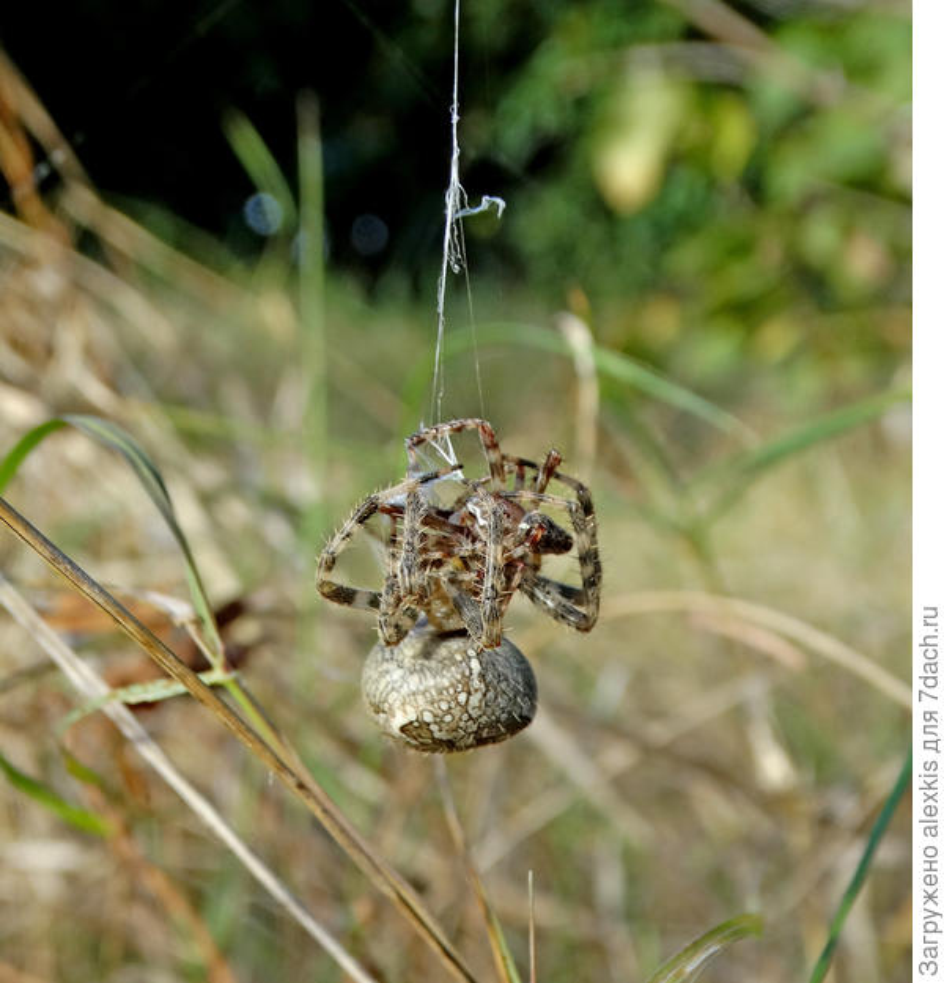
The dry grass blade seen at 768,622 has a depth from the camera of 186 millimeters.
